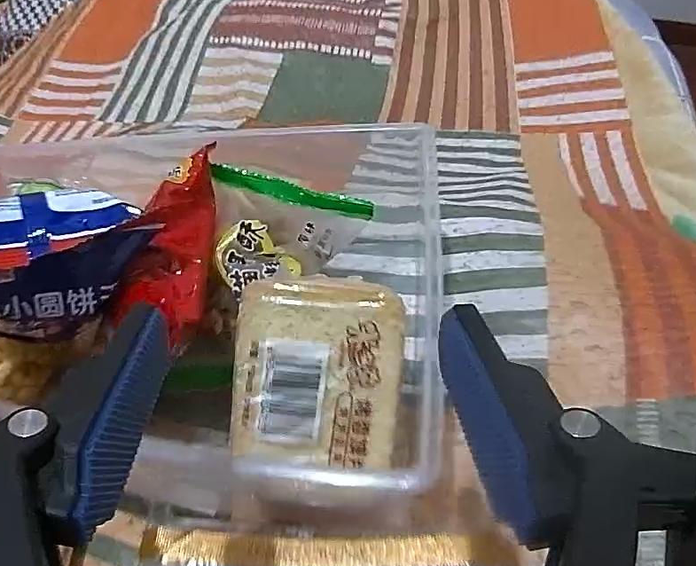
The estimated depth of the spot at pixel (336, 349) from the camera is 18 centimetres.
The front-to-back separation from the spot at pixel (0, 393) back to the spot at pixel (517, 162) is 19 centimetres.
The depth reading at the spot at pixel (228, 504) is 20 centimetres.
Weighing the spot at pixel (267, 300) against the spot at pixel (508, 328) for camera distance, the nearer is the spot at pixel (267, 300).
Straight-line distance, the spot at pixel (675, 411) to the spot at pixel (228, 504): 18 centimetres.
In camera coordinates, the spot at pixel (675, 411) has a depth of 19 centimetres.
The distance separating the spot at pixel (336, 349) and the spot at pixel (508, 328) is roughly 10 centimetres.
